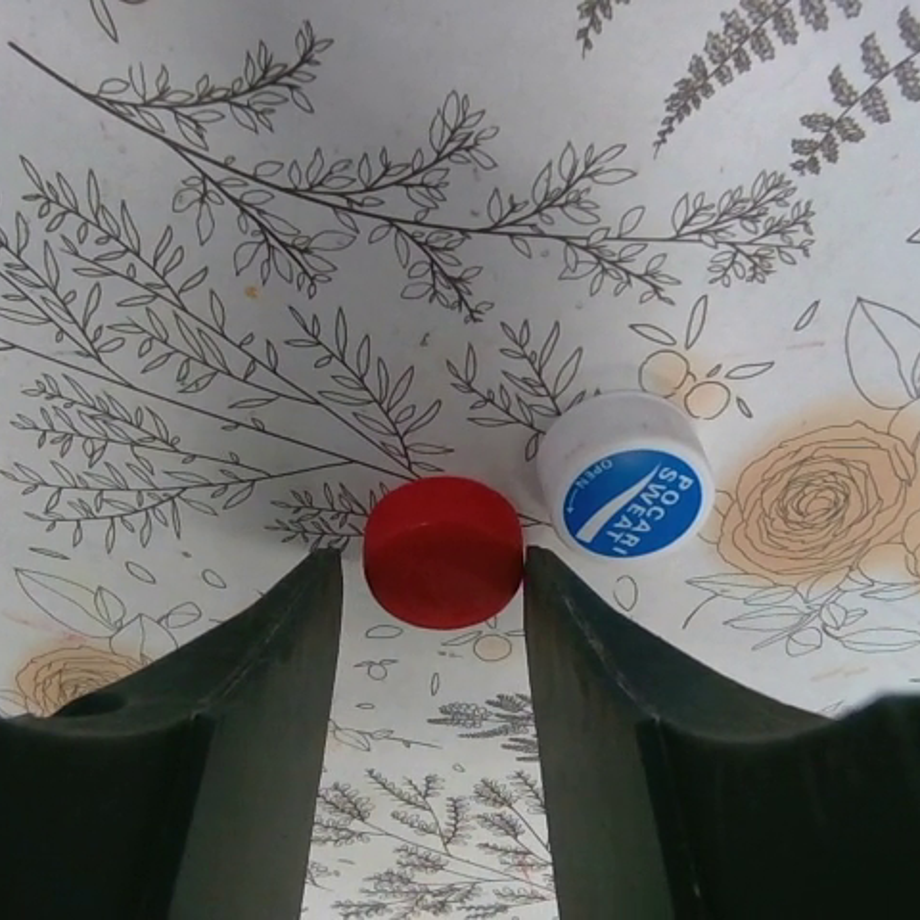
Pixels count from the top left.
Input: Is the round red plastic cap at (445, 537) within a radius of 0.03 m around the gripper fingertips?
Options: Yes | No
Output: Yes
